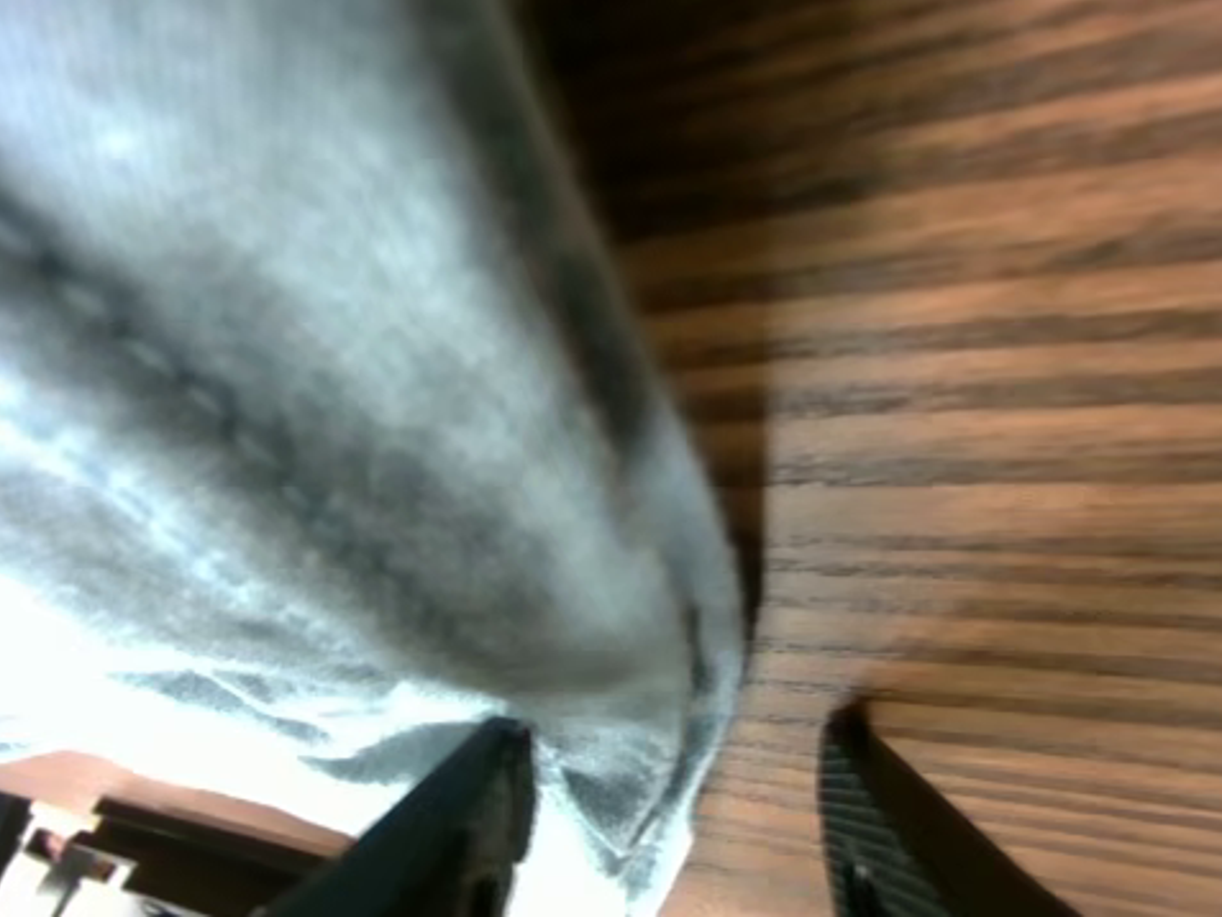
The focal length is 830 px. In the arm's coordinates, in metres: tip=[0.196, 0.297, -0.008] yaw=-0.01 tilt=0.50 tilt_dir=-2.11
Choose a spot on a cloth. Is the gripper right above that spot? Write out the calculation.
Cloth: at (290, 508)
Going straight down, the gripper lands at: (688, 720)
Error right in the picture ≈ -0.043 m
Error up in the picture ≈ 0.026 m
Picture right, in the arm's axes = (cos(yaw), sin(yaw)) = (cos(-0.01), sin(-0.01)) = (1.000, -0.010)
Picture up, in the arm's axes = (-sin(yaw), cos(yaw)) = (0.010, 1.000)
Move = error right × picture right + error up × picture up = -0.043 × (1.000, -0.010) + 0.026 × (0.010, 1.000) = (-0.043, 0.026) m
Goal = tip + move = (0.196, 0.297) + (-0.043, 0.026) = (0.153, 0.323) m
Distance to move = √((-0.043)² + 0.026²) = 0.050 m
Lined up (within 0.02 m)? 0.050 ≥ 0.02, so no
